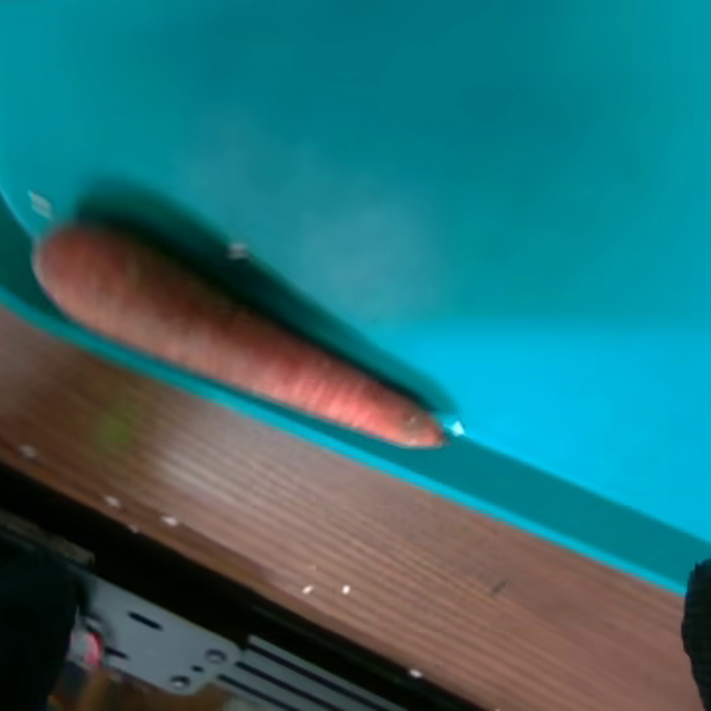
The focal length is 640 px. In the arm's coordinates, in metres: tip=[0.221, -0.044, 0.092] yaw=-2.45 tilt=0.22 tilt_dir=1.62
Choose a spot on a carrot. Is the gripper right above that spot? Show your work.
Carrot: pixel (117, 285)
Spot straight below the gripper: (429, 266)
Gap right in the picture ≈ -0.080 m
Gap up in the picture ≈ -0.001 m
Picture right, in the arm's axes = (cos(yaw), sin(yaw)) = (cos(-2.45), sin(-2.45)) = (-0.770, -0.638)
Picture up, in the arm's axes = (-sin(yaw), cos(yaw)) = (0.638, -0.770)
Move = gap right × picture right + gap up × picture up = -0.080 × (-0.770, -0.638) + (-0.001) × (0.638, -0.770) = (0.061, 0.052) m
Goal = tip + move = (0.221, -0.044) + (0.061, 0.052) = (0.282, 0.008) m
Distance to move = √(0.061² + 0.052²) = 0.080 m
Lined up (within 0.02 m)? 0.080 ≥ 0.02, so no
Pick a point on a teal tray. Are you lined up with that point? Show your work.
Teal tray: pixel (627, 214)
Spot straight below the gripper: (429, 266)
Gap right in the picture ≈ 0.047 m
Gap up in the picture ≈ 0.019 m
Picture right, in the arm's axes = (cos(yaw), sin(yaw)) = (cos(-2.45), sin(-2.45)) = (-0.770, -0.638)
Picture up, in the arm's axes = (-sin(yaw), cos(yaw)) = (0.638, -0.770)
Move = gap right × picture right + gap up × picture up = 0.047 × (-0.770, -0.638) + 0.019 × (0.638, -0.770) = (-0.024, -0.045) m
Goal = tip + move = (0.221, -0.044) + (-0.024, -0.045) = (0.197, -0.089) m
Distance to move = √((-0.024)² + (-0.045)²) = 0.051 m
Lined up (within 0.02 m)? 0.051 ≥ 0.02, so no
